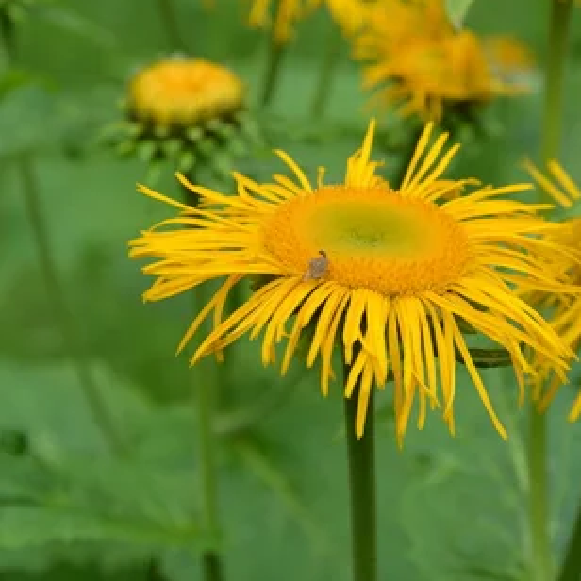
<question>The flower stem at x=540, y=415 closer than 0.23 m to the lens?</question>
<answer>No.</answer>
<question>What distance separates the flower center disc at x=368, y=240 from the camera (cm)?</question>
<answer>About 41.0 cm.</answer>
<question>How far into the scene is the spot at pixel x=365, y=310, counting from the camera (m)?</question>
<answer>About 0.398 m.</answer>
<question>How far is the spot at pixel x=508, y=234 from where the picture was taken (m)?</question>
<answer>About 0.420 m.</answer>
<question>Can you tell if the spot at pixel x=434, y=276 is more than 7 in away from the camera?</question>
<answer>Yes.</answer>
